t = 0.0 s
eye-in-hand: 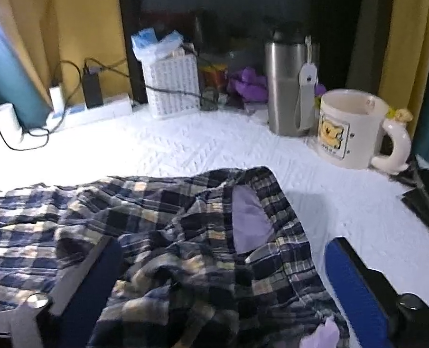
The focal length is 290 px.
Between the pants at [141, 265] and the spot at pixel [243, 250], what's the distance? approx. 102mm
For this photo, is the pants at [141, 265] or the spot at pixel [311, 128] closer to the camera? the pants at [141, 265]
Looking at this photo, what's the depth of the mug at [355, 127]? approx. 339mm
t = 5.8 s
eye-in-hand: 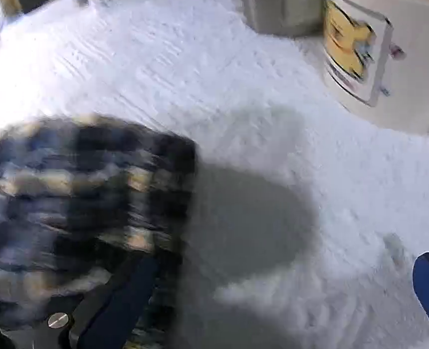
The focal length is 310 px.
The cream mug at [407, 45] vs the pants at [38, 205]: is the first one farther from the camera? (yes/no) no
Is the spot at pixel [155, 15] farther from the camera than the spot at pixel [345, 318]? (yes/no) yes
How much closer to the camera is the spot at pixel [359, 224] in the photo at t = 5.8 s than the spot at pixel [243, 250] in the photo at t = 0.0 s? 142mm
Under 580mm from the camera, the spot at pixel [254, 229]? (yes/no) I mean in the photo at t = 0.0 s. yes
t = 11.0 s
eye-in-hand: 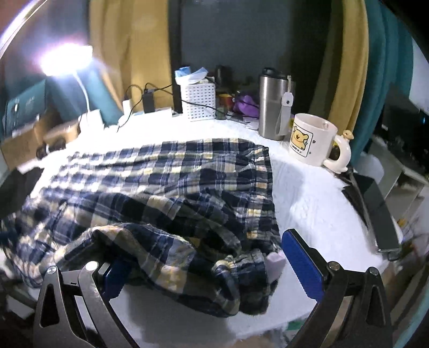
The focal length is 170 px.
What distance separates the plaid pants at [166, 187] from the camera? approx. 204mm
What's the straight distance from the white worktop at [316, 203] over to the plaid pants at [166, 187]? approx. 220mm
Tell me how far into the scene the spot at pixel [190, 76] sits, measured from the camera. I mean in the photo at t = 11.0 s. approx. 384mm
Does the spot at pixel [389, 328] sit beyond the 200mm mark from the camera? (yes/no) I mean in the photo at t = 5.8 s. no
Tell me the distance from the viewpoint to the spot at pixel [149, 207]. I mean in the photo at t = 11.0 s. approx. 143mm
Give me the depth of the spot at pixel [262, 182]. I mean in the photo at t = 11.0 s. approx. 220mm
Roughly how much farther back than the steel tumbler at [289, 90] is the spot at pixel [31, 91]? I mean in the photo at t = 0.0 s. approx. 106mm
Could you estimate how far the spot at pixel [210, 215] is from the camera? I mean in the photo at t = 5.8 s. approx. 146mm
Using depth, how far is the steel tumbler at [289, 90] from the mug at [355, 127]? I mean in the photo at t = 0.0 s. approx. 118mm
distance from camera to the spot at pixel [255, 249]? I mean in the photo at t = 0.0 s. approx. 257mm
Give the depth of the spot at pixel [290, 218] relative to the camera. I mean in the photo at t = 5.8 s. approx. 136mm
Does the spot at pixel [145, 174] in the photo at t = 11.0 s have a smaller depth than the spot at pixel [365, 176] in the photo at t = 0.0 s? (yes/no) yes
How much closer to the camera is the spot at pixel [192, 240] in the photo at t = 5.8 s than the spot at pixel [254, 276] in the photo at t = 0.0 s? 98mm
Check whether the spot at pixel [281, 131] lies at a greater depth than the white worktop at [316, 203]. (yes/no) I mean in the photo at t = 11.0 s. yes
